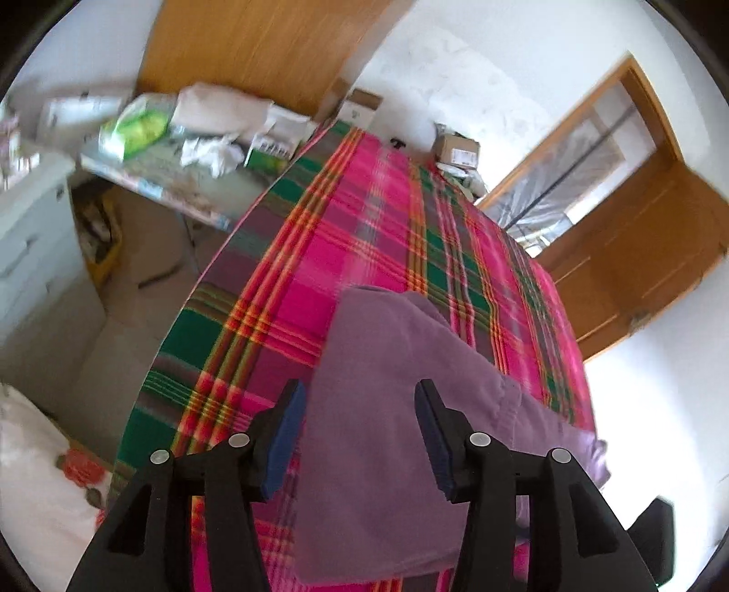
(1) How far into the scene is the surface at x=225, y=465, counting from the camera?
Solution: approximately 6.3 centimeters
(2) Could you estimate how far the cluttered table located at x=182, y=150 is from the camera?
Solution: approximately 39.6 centimeters
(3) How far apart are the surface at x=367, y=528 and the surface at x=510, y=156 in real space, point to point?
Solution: approximately 168.2 centimeters
